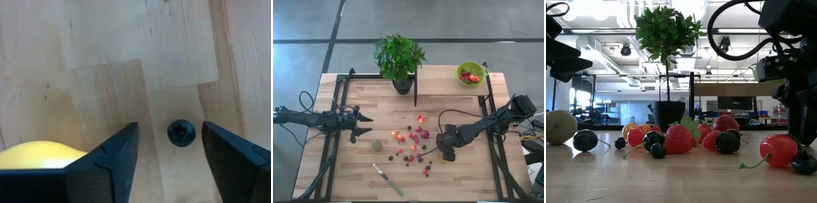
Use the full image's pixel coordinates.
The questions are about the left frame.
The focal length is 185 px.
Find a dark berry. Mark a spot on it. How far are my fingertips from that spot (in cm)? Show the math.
Where the fingertips would meet: at (174, 132), depth ≈ 10.9 cm
Dark berry: at (181, 133), depth ≈ 10.7 cm
Forward = object depth - fingertip depth = 10.7 - 10.9 = -0.2 cm
Right of the fingertips ≈ 0.4 cm
Down from the fingertips ≈ 0.1 cm
Distance = √(forward² + right² + down²) = √((-0.2)² + 0.4² + 0.1²) = 0.5 cm
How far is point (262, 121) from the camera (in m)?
0.112
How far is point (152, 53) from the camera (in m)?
0.106
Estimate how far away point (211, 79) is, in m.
0.108
